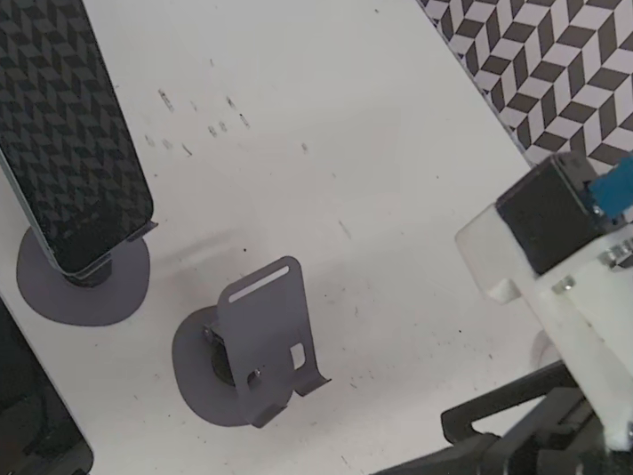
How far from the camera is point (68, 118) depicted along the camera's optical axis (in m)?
0.317

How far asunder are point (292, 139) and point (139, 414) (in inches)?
10.24

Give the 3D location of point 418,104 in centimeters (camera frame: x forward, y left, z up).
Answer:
(60.0, -9.8, 11.2)

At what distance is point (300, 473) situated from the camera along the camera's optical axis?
0.374 metres

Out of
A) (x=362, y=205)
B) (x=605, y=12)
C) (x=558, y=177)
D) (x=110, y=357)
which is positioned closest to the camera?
(x=558, y=177)

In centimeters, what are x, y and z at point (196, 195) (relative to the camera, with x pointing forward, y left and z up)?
(46.3, 8.9, 2.6)

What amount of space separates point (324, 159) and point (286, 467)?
25.2 cm

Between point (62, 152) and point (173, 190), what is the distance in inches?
5.67

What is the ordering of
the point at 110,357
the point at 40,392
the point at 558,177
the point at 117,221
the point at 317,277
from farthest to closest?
the point at 317,277 > the point at 110,357 > the point at 117,221 > the point at 40,392 > the point at 558,177

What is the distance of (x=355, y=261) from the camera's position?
47.9cm

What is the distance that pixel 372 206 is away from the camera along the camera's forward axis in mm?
515

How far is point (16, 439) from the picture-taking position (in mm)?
250

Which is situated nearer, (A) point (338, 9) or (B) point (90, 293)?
(B) point (90, 293)

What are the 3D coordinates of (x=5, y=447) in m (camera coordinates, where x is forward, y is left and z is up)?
(0.247, 0.137, -0.088)

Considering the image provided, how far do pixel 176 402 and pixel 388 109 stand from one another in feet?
1.094

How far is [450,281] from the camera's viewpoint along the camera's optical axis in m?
0.501

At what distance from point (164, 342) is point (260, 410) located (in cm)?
8.7

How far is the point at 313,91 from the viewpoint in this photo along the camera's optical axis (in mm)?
565

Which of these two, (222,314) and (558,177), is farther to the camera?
(222,314)

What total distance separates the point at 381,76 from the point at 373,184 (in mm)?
124

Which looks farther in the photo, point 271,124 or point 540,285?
point 271,124

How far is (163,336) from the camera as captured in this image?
39.4cm

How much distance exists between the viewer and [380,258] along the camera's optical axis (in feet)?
1.607
